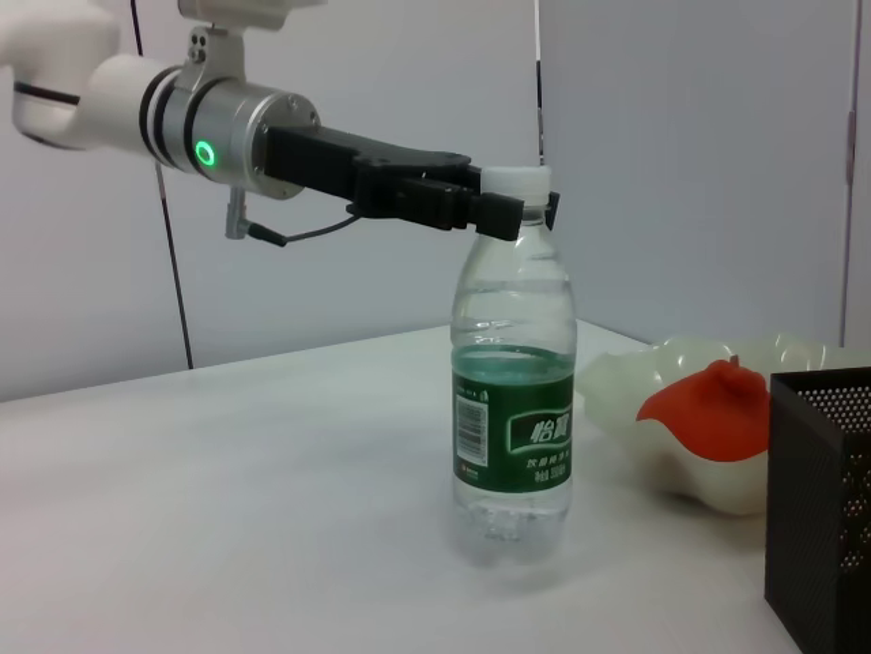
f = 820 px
(1) teleop here, will the bottle fit between the pads at 2.5 cm open?
Solution: no
(2) Estimate the real-world distance between the bottle at (515, 327) and the pen holder at (818, 557).
Solution: roughly 15.8 cm
(3) Estimate the distance from the camera to the bottle.
Solution: Approximately 39.0 cm.
